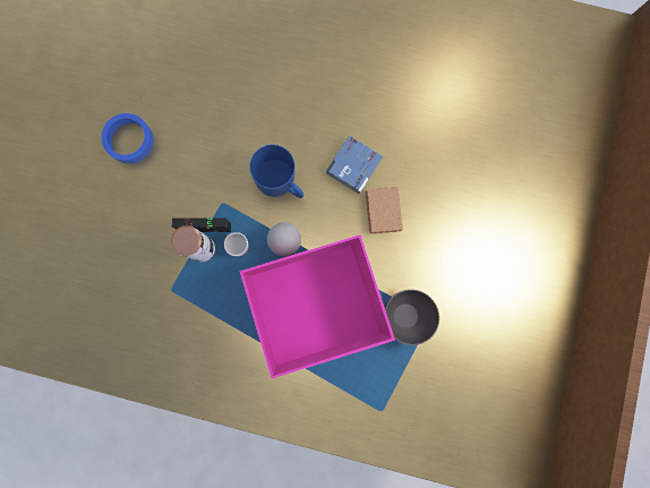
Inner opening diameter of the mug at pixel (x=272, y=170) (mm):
83 millimeters
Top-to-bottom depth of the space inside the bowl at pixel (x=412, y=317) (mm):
48 millimeters
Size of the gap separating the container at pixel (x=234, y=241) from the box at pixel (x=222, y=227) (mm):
10 millimeters
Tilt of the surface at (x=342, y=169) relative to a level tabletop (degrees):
0°
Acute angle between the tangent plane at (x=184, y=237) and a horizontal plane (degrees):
0°
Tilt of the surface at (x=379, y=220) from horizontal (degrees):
0°
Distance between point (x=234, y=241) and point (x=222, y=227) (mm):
65 millimeters
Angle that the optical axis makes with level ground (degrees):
82°
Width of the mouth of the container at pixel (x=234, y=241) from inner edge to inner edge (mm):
42 millimeters
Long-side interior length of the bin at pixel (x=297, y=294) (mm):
212 millimeters
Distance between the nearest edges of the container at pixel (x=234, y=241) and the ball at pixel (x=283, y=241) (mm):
38 millimeters
